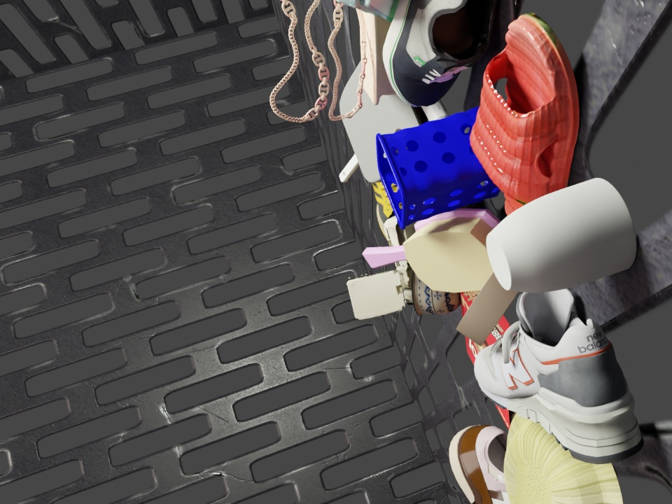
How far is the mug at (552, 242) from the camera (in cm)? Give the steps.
Edge pixels: (490, 264), (631, 217)
Actual size across the view ≈ 11.2 cm
Size in pixels = √((631 − 490)² + (264 − 217)²) = 149 px
Focal length ≈ 640 px
Distance = focal length × actual size / size in pixels = 640 × 11.2 / 149 = 48.1 cm
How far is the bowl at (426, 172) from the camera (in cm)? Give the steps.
Edge pixels: (383, 185), (476, 157)
Actual size across the view ≈ 12.1 cm
Size in pixels = √((476 − 383)² + (185 − 157)²) = 97 px
Distance = focal length × actual size / size in pixels = 640 × 12.1 / 97 = 79.8 cm
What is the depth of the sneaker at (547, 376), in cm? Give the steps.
Edge pixels: (489, 345), (638, 451)
Actual size across the view ≈ 17.2 cm
Size in pixels = √((638 − 489)² + (451 − 345)²) = 183 px
Distance = focal length × actual size / size in pixels = 640 × 17.2 / 183 = 60.2 cm
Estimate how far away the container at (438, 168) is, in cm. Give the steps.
Edge pixels: (382, 185), (478, 159)
Actual size across the view ≈ 10.3 cm
Size in pixels = √((478 − 382)² + (185 − 159)²) = 99 px
Distance = focal length × actual size / size in pixels = 640 × 10.3 / 99 = 66.6 cm
